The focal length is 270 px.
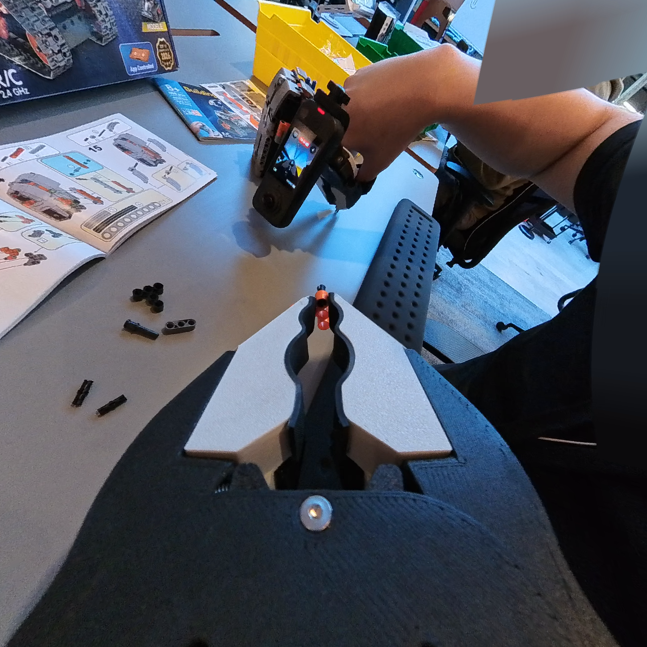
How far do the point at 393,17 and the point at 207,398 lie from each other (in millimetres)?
1616

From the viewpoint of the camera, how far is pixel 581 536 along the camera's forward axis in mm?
170

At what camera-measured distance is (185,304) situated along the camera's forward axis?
0.804ft

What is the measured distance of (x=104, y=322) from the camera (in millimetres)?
209

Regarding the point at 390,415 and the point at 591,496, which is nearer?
the point at 390,415

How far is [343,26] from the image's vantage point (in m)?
1.220

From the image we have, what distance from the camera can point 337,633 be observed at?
0.124 feet

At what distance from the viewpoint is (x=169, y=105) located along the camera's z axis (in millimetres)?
379

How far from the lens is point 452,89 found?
0.823 feet

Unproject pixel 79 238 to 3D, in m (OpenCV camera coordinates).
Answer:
(-0.205, -0.071, 0.230)

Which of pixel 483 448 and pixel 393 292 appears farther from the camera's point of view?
pixel 393 292

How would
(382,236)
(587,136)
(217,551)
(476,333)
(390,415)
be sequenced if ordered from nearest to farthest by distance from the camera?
(217,551) < (390,415) < (587,136) < (382,236) < (476,333)

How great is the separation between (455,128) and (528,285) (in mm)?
2943

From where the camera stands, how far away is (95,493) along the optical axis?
6.38 inches

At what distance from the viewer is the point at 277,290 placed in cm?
30.1

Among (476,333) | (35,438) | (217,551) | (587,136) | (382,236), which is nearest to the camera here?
(217,551)

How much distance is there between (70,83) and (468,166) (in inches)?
48.00

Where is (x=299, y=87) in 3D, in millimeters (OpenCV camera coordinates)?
(-29, -278, 322)

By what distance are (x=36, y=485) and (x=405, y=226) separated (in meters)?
0.510

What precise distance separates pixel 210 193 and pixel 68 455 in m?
0.289

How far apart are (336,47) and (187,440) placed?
841mm

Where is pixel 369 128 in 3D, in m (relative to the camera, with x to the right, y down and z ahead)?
(0.045, -0.192, 0.269)

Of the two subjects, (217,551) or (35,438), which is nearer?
(217,551)
